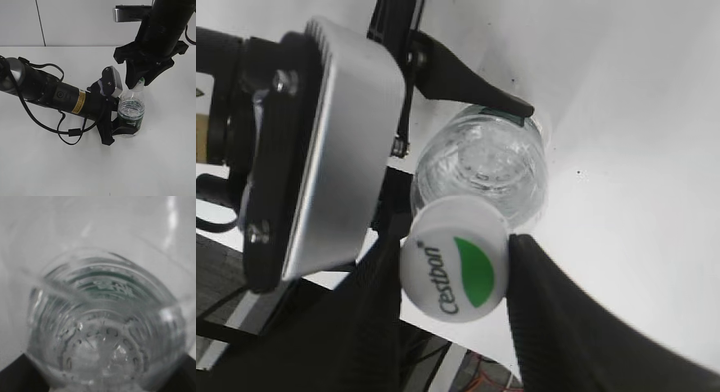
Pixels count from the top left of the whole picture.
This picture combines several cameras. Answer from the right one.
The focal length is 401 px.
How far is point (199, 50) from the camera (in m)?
0.15
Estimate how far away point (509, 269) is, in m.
0.11
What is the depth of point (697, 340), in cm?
29.1
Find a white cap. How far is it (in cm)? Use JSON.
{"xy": [454, 272], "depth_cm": 10.6}
